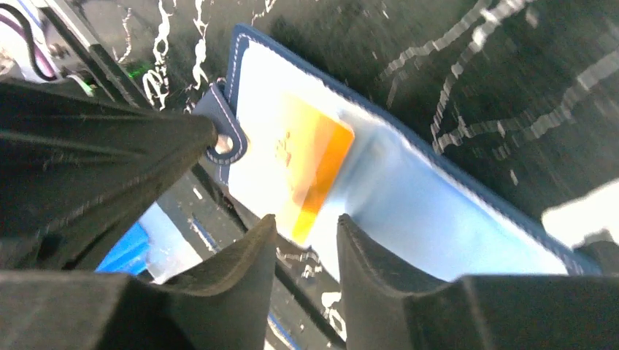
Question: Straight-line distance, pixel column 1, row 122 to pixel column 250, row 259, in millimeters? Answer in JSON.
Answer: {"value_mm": 101}

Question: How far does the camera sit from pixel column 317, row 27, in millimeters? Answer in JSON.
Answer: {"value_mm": 120}

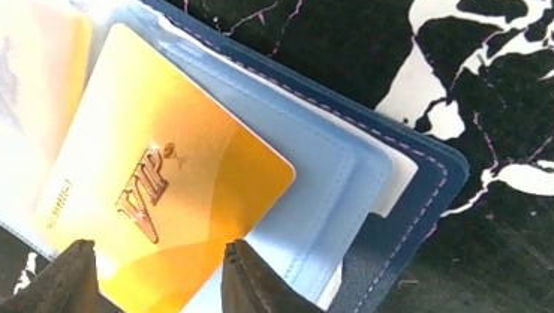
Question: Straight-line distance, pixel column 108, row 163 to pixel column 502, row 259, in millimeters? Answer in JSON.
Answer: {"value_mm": 97}

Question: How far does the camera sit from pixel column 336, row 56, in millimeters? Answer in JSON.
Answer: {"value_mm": 140}

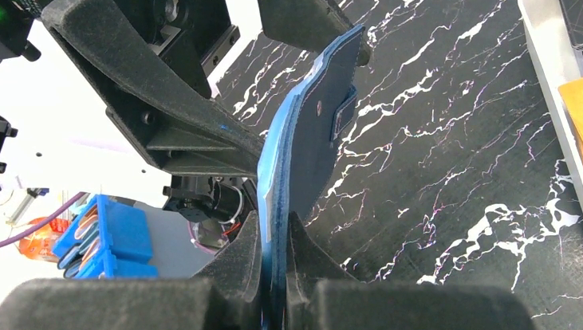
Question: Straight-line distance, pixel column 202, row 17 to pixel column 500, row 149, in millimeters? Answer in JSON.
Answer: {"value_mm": 337}

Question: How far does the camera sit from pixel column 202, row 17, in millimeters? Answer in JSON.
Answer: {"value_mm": 200}

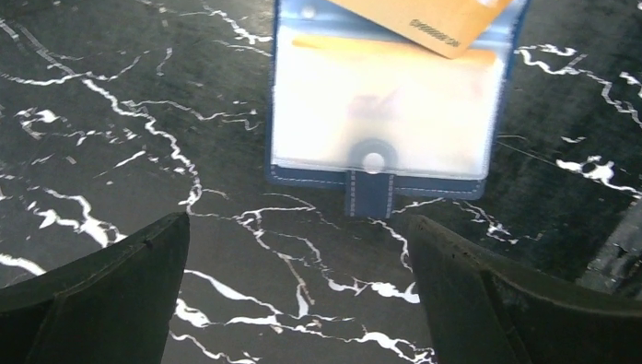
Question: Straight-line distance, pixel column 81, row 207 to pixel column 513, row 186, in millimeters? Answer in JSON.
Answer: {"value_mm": 221}

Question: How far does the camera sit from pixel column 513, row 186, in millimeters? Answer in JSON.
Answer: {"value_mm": 196}

